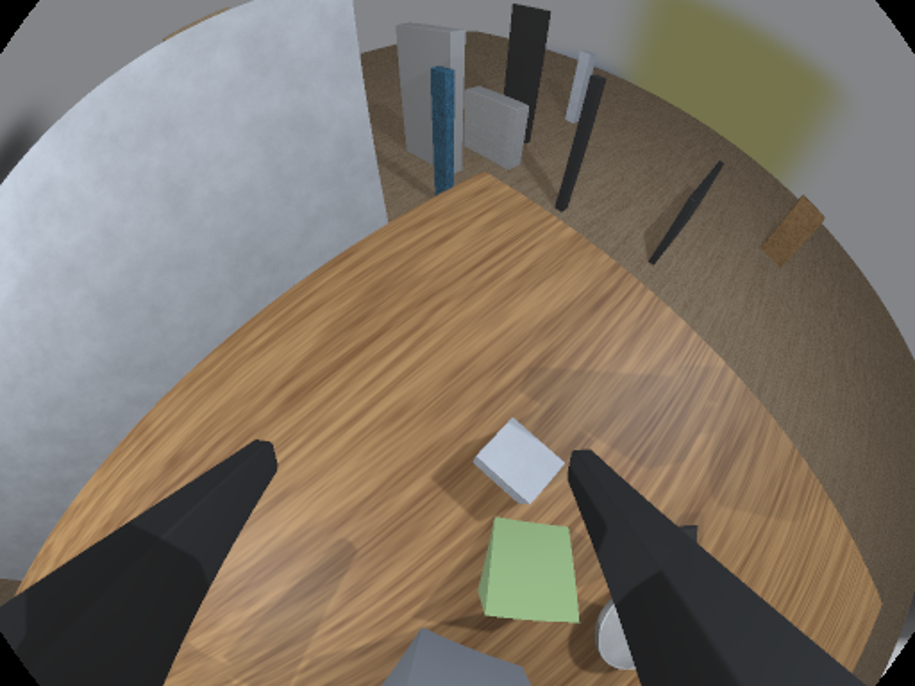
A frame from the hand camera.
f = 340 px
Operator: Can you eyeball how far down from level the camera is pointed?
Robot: 63°
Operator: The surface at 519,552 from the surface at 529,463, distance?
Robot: 5.1 centimeters
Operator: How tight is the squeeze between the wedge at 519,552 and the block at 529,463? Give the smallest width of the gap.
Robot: 1.0 centimeters
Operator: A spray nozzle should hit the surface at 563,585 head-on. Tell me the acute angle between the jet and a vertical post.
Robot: 44°
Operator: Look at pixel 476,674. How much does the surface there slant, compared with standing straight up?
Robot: 0°
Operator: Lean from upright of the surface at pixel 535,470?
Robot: 90°
